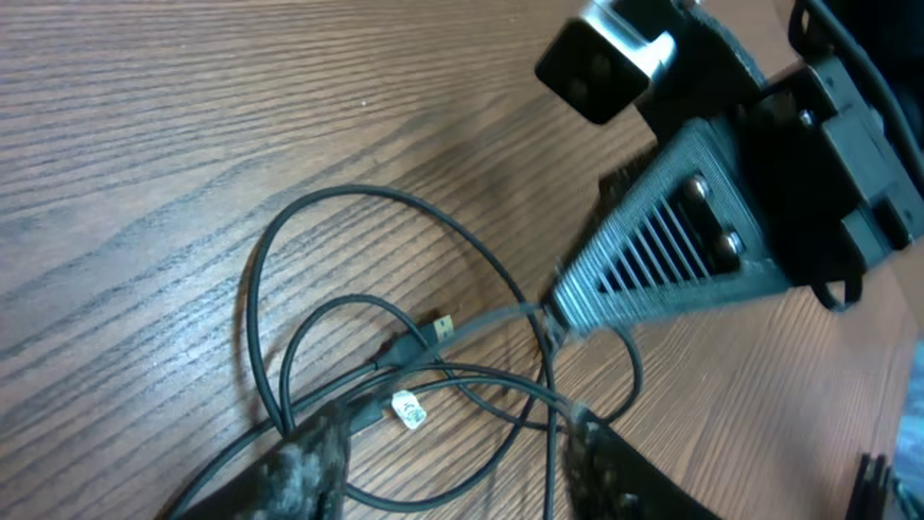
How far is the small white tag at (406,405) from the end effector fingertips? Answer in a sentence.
The gap between the jaw tips and the small white tag at (406,405) is about 5.2 inches.
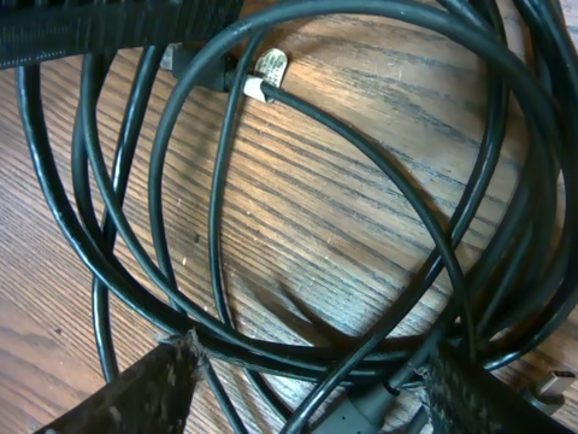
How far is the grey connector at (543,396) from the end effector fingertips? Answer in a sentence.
The gap between the jaw tips and the grey connector at (543,396) is about 2.3 inches.
